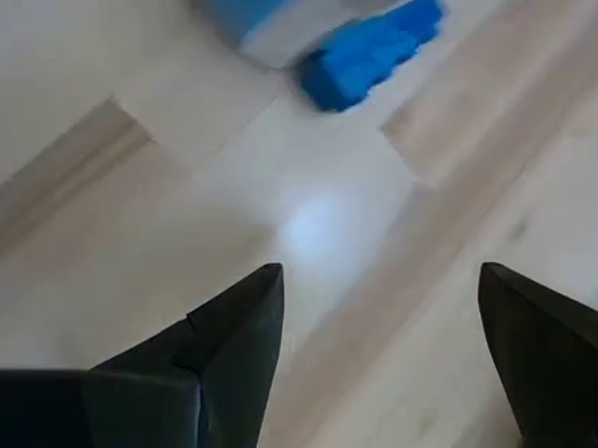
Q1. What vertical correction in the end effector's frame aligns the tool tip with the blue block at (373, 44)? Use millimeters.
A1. Move 57 millimeters up.

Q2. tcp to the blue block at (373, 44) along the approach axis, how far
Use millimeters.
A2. Looks like 85 millimeters.

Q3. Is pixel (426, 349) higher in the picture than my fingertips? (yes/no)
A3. No.

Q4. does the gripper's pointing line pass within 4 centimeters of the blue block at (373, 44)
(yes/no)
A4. No.

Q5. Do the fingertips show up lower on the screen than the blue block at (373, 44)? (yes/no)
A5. Yes.

